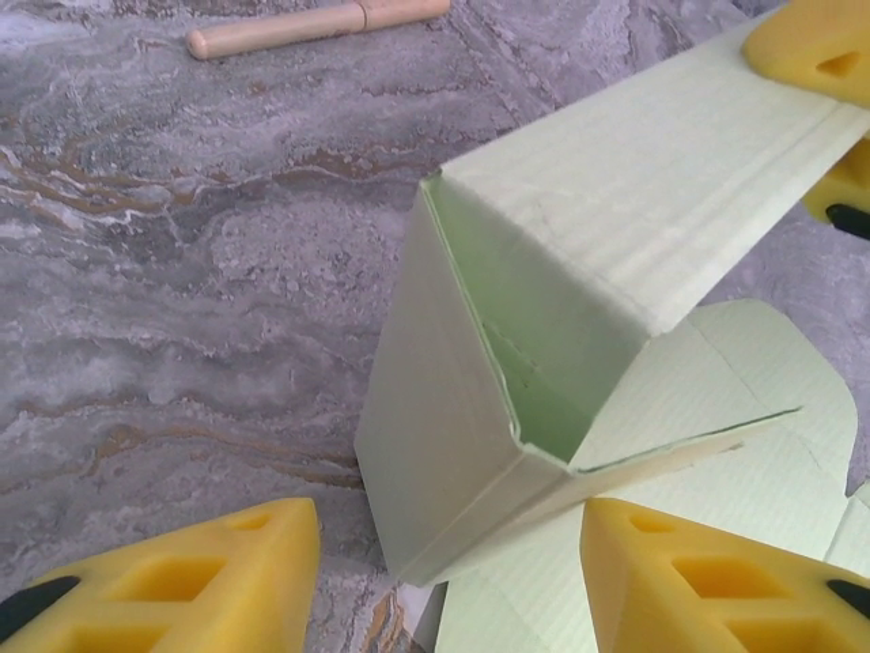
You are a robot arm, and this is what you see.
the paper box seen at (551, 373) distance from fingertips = 4.0 cm
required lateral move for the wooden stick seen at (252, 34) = Left
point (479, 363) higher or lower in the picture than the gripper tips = Higher
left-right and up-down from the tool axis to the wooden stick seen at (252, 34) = Left 7.8 cm / up 8.6 cm
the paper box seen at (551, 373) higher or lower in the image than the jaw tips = Higher
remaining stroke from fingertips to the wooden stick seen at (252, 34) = 16.7 cm
